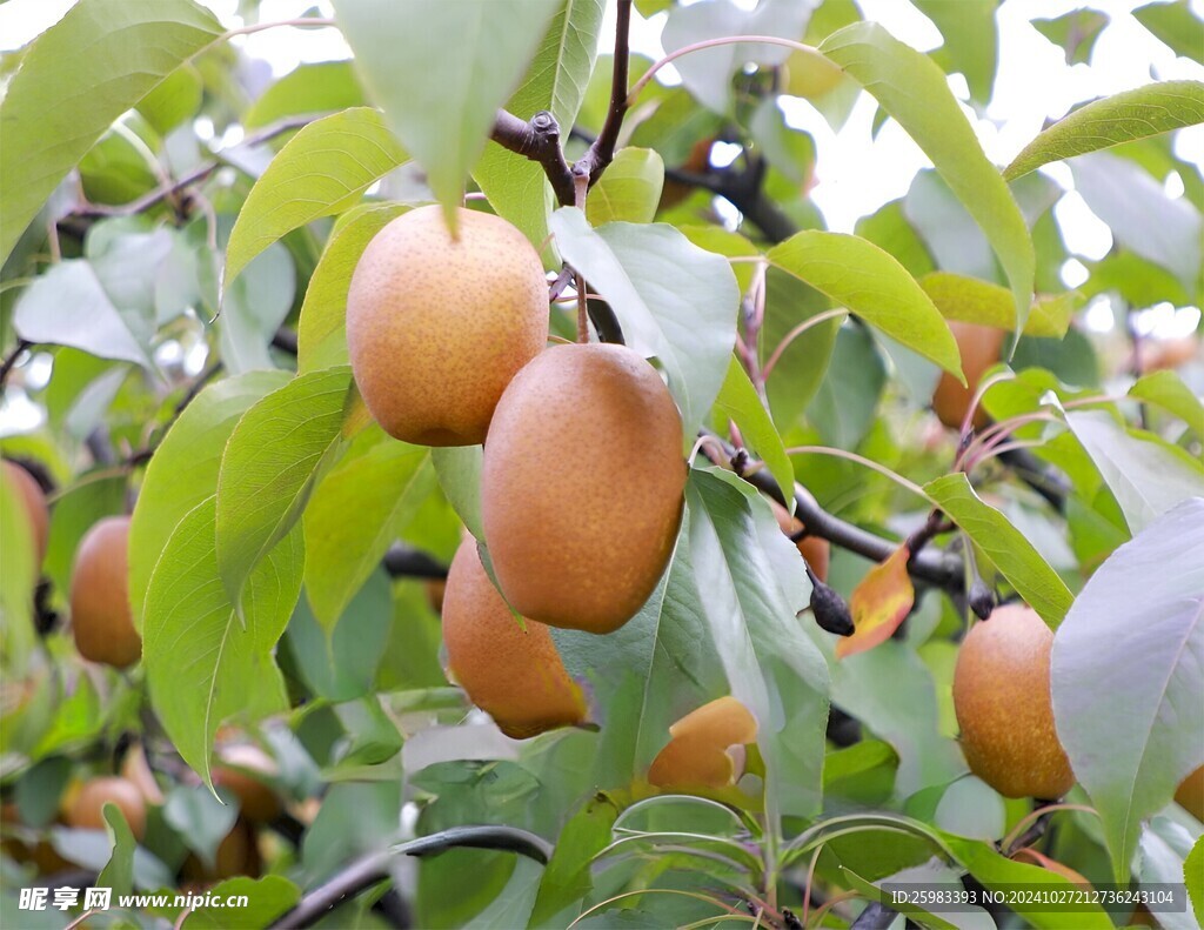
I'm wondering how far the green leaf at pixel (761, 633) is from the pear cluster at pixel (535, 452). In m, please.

0.091 metres

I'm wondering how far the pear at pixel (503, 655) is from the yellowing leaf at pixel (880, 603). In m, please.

0.153 metres

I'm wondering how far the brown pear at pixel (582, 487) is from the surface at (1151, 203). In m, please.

0.503 metres

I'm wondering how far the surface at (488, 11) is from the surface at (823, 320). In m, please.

0.442 metres

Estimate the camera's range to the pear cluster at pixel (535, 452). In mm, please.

492 millimetres

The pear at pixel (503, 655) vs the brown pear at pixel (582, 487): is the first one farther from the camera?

yes

